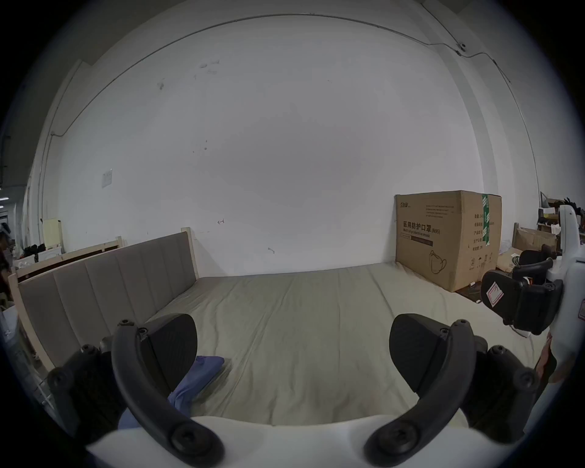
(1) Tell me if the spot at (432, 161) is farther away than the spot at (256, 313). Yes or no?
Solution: yes
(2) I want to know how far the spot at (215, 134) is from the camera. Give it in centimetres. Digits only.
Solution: 102
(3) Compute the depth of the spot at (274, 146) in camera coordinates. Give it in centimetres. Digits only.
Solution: 104
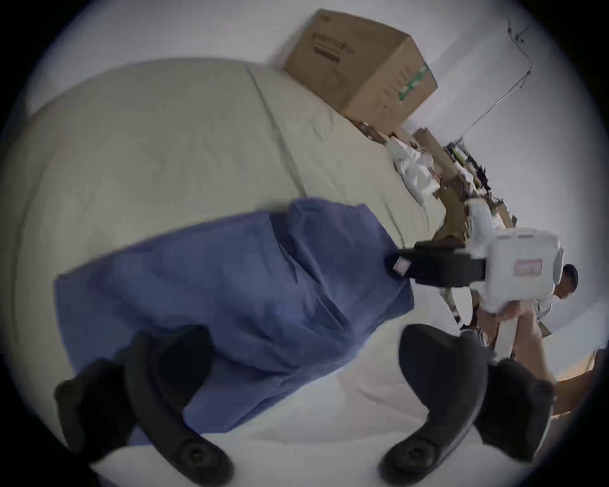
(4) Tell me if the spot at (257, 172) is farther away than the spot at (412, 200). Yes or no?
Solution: no
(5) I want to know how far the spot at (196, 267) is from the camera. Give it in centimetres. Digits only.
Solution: 13
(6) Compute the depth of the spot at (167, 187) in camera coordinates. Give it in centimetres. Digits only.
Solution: 16
